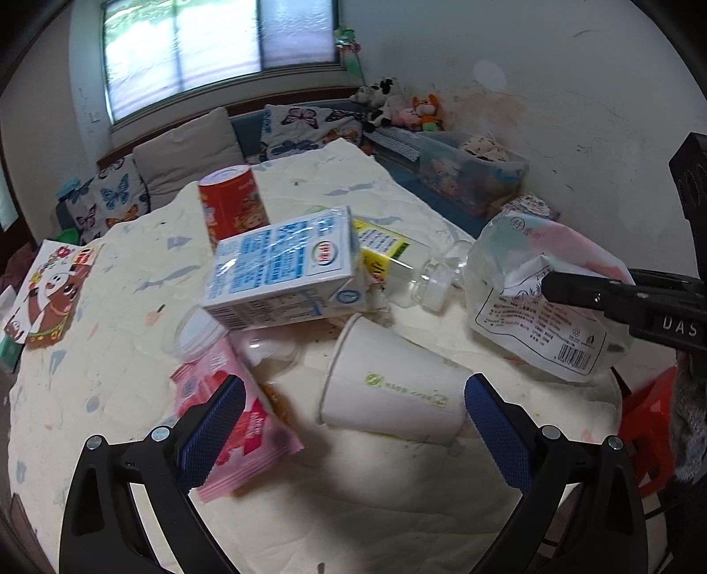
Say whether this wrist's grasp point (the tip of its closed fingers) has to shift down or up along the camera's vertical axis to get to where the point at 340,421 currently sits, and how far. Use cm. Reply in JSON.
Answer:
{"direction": "down", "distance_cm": 3.5}

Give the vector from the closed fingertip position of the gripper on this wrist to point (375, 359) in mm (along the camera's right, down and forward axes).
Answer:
(13, -3, 16)

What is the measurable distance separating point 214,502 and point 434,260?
264mm

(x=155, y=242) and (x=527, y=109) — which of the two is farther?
(x=527, y=109)

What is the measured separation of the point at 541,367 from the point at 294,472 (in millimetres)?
187

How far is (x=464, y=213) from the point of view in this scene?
3.141ft

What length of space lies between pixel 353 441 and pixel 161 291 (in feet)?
0.928

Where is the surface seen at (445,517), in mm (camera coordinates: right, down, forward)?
(60, 140, 127)

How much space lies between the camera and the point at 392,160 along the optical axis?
1.361 meters

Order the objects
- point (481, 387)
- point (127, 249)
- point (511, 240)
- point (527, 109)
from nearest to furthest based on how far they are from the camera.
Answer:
1. point (481, 387)
2. point (511, 240)
3. point (127, 249)
4. point (527, 109)

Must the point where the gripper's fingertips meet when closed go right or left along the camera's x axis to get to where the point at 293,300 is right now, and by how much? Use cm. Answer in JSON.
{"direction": "left", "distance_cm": 3.6}

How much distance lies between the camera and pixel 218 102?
152.5 centimetres

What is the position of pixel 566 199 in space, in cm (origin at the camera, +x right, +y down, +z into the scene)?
(81.3, -38.6, 74.6)

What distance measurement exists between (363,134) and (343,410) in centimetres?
169.8

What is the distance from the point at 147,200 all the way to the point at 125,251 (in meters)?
1.187

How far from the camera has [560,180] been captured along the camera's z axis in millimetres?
737

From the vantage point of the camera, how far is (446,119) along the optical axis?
1134 millimetres

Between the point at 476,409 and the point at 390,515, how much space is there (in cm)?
10.2

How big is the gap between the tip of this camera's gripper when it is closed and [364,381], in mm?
15

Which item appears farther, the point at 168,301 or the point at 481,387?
the point at 168,301

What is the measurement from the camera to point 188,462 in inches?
2.26

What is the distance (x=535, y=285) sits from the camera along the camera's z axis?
14.0cm

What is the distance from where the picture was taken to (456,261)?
223 mm

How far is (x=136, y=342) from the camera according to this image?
0.227 meters

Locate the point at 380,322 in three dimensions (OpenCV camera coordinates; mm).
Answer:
(23, 18, 224)

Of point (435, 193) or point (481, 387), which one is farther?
point (435, 193)

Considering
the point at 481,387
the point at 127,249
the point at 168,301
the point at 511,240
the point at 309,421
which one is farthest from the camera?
the point at 127,249
